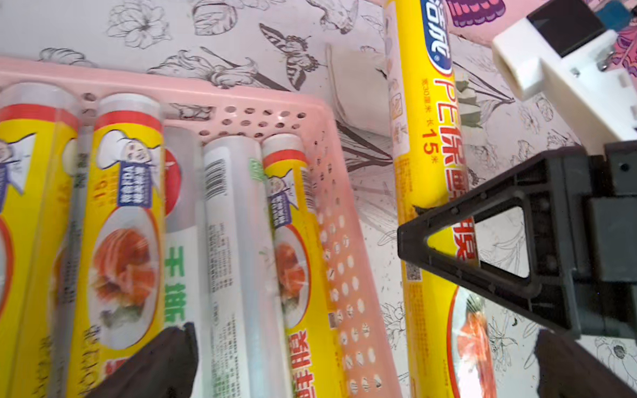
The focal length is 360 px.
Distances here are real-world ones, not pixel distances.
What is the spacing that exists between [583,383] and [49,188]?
0.244 meters

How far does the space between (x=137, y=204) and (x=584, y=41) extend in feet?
0.822

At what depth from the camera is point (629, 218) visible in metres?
0.119

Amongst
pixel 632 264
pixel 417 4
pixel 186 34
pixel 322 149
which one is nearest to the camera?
pixel 632 264

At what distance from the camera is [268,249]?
0.917 feet

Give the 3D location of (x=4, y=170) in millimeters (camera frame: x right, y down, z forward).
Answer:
(-157, -16, 207)

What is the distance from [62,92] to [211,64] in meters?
0.169

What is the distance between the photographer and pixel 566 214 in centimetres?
13.3

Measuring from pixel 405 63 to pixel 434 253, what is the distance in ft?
0.333

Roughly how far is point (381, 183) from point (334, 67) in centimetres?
15.3

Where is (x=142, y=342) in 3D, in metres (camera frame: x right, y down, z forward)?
(-0.083, 0.063, 0.201)

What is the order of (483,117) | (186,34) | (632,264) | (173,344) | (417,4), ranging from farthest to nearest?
(483,117)
(186,34)
(417,4)
(632,264)
(173,344)

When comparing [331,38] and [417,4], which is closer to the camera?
[417,4]

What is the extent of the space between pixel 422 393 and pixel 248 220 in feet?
0.510

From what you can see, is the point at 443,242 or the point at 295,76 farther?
the point at 295,76

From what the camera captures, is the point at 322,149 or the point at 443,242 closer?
the point at 443,242

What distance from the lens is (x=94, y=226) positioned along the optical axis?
0.215m

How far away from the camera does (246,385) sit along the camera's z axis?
0.241 meters

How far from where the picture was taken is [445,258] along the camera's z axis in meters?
0.171

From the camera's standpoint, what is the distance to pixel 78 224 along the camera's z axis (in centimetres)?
23.3

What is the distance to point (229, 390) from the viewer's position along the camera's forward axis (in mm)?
241

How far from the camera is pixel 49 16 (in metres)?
0.336

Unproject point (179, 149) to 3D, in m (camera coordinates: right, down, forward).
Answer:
(-0.100, -0.036, 0.281)
